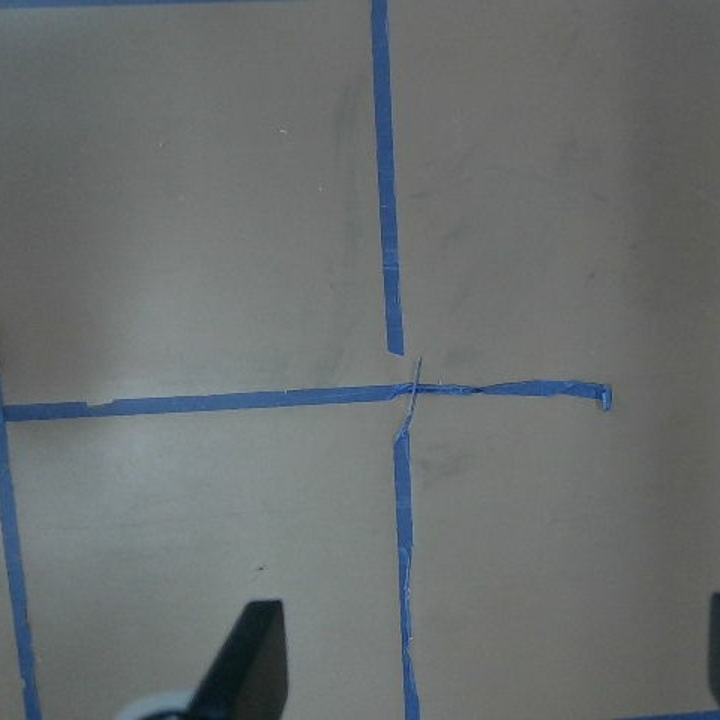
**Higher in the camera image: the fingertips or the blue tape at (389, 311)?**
the blue tape at (389, 311)

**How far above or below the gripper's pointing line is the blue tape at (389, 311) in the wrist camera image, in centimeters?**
up 6.1 centimeters

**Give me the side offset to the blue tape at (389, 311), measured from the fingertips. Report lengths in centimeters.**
left 4.7 centimeters

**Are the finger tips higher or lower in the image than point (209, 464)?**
lower

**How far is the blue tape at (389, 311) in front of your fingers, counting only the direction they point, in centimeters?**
27.7 centimeters

